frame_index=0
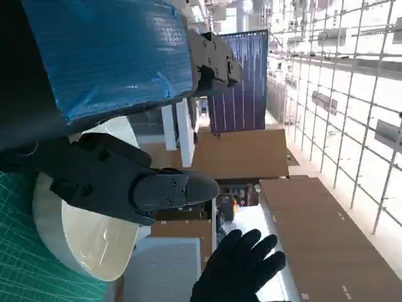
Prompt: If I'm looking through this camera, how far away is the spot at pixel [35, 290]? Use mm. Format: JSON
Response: {"value_mm": 252}

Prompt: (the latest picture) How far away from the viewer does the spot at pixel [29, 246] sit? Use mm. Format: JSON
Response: {"value_mm": 248}

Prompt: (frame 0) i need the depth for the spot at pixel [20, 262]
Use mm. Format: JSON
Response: {"value_mm": 236}

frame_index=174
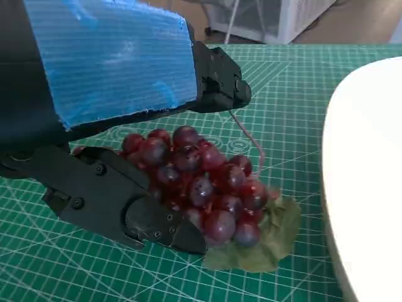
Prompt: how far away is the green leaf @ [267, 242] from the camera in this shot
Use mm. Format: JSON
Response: {"value_mm": 153}

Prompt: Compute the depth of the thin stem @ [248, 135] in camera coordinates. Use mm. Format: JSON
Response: {"value_mm": 232}

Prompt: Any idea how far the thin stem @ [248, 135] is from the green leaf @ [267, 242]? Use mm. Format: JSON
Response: {"value_mm": 107}

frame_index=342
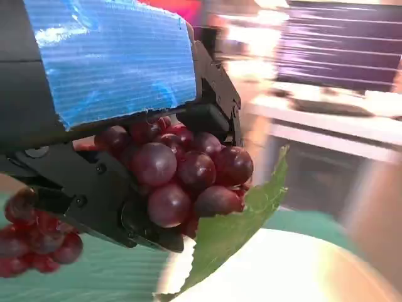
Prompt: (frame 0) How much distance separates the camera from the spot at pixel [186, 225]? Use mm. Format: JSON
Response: {"value_mm": 2433}

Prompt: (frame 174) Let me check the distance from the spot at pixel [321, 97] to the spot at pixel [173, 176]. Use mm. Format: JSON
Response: {"value_mm": 198}

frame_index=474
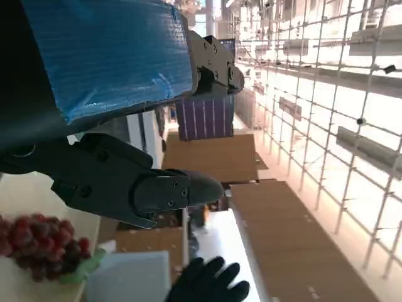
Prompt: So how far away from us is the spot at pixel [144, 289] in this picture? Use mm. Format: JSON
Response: {"value_mm": 942}

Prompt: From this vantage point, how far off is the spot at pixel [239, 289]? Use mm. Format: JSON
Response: {"value_mm": 318}

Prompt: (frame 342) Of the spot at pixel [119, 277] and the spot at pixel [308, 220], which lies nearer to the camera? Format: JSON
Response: {"value": "spot at pixel [119, 277]"}

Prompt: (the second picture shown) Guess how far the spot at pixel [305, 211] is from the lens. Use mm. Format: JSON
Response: {"value_mm": 178}

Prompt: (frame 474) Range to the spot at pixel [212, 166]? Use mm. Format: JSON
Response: {"value_mm": 2916}

